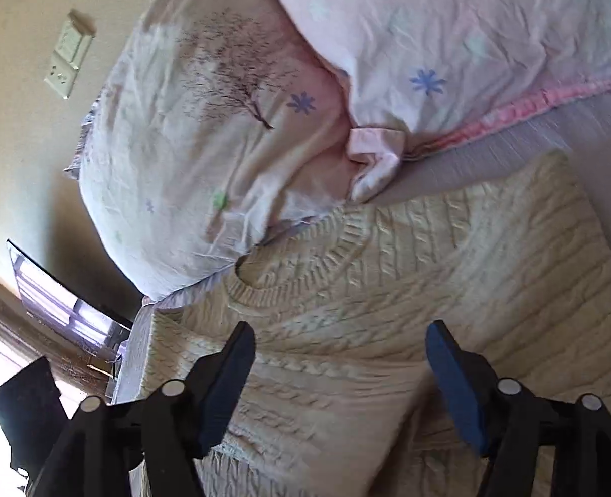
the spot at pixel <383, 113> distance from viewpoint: 9.2 in
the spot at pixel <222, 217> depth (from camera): 13.3 in
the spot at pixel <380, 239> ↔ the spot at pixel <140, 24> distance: 13.6 in
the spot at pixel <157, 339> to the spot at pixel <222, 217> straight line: 7.7 in
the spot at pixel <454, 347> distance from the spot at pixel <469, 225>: 4.5 in
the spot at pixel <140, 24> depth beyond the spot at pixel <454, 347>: 5.8 in
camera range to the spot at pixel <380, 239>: 9.1 in
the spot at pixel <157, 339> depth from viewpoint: 14.8 in
